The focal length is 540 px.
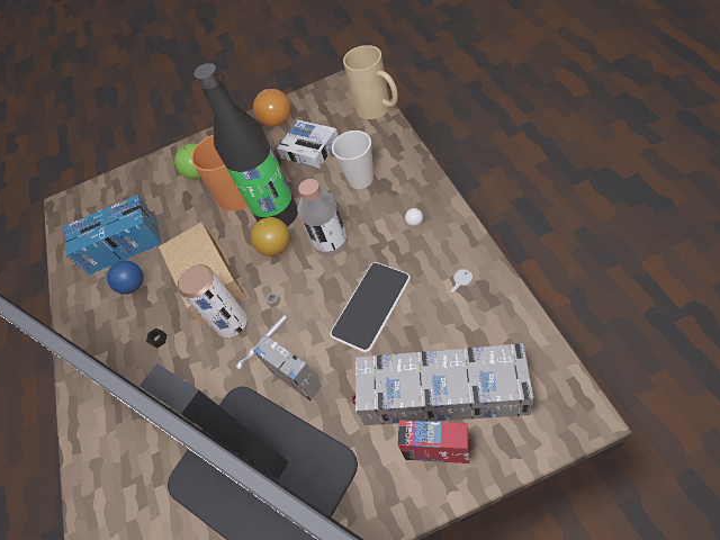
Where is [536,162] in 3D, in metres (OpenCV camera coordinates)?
(0.544, -0.331, 1.670)

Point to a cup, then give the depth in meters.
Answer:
(354, 167), 0.885 meters

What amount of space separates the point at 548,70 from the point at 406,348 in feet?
4.899

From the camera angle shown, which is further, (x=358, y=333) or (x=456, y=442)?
(x=358, y=333)

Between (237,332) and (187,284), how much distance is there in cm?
12.9

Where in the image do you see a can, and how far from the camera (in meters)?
[212, 300], 0.741 meters

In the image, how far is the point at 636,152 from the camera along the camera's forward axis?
1618 millimetres

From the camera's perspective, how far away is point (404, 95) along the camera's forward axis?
195.0 cm

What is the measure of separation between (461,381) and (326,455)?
19.9 cm

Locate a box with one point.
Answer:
(434,441)

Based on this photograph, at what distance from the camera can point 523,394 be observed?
2.087 feet

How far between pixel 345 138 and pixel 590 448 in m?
0.589

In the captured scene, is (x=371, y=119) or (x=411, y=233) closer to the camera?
(x=411, y=233)

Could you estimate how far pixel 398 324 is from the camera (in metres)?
0.786

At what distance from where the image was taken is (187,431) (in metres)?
0.240

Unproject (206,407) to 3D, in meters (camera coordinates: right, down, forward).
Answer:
(-0.142, 0.127, 0.496)

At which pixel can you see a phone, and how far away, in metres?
(370, 307), 0.801 metres

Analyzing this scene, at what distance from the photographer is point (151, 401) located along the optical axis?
251mm

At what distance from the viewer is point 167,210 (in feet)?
3.292

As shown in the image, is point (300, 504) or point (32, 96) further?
point (32, 96)

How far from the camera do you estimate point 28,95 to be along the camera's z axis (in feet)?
7.985
